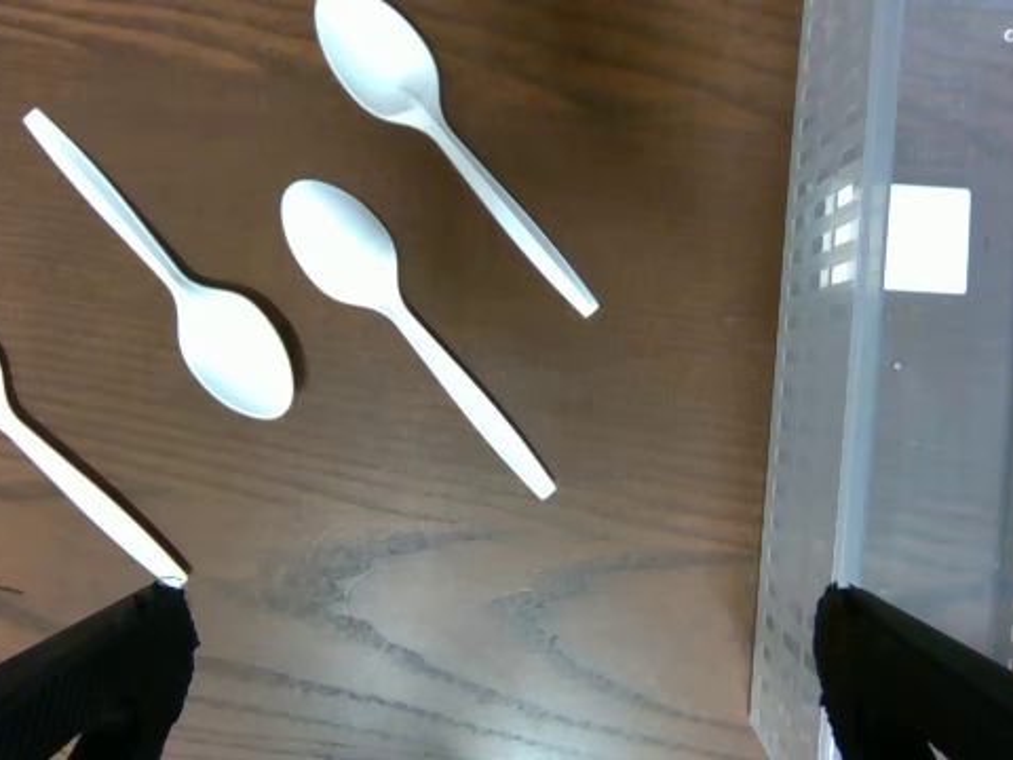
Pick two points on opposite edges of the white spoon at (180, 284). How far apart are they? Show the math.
Physical size ≈ 16.0 cm
Endpoints: (46, 116), (283, 413)
Size in the image = √((283 − 46)² + (413 − 116)²) = 380 px
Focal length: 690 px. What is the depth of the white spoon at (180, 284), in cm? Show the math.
Depth = focal length × physical size / size in the image = 690 × 16.0 / 380 = 29.1 cm
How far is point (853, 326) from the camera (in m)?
0.207
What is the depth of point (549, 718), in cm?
29.0
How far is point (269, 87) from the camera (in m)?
0.286
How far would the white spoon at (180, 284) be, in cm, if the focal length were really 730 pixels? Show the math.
Depth = focal length × physical size / size in the image = 730 × 16.0 / 380 = 30.7 cm
